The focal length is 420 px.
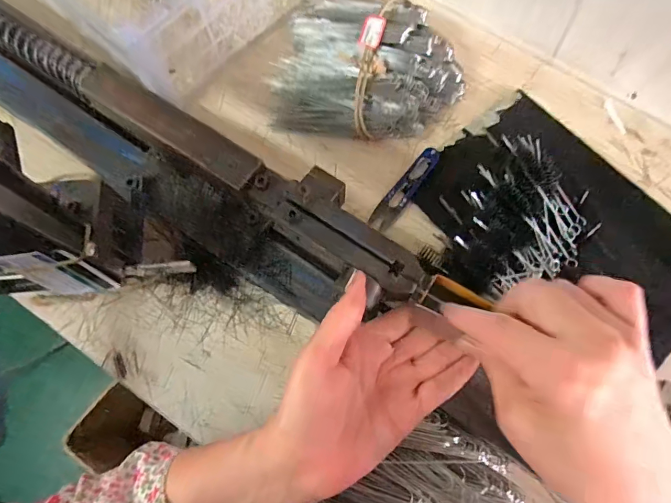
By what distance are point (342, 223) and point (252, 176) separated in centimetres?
7.7

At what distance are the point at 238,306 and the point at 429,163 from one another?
264 mm

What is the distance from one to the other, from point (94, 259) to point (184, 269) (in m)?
0.070

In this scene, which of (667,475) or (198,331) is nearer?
(667,475)

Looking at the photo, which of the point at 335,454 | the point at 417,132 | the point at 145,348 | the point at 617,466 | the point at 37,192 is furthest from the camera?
the point at 417,132

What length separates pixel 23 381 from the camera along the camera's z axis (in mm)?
1085

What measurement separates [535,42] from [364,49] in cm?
21.5

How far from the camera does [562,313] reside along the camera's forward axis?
0.648 feet

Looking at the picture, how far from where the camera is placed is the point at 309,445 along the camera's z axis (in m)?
0.232

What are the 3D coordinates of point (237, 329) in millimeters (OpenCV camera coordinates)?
(-102, 84, 438)

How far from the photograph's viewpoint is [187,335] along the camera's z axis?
1.437 feet

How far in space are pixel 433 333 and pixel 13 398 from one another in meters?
1.248

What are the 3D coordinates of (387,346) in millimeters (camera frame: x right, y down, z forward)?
(35, 64, 270)

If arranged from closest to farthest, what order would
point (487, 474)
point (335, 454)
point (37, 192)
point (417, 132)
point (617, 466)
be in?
point (617, 466), point (335, 454), point (37, 192), point (487, 474), point (417, 132)

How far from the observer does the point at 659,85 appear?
0.467 m

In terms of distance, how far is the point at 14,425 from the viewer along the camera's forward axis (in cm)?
111.4

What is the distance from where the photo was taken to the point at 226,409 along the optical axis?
41.3 cm

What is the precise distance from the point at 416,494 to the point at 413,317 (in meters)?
0.160

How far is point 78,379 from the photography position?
3.965 feet

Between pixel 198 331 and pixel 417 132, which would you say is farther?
pixel 417 132

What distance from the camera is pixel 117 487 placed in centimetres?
25.8

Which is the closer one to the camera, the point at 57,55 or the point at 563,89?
the point at 57,55

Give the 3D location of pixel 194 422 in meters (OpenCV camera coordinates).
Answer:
(-0.140, 0.171, 0.408)
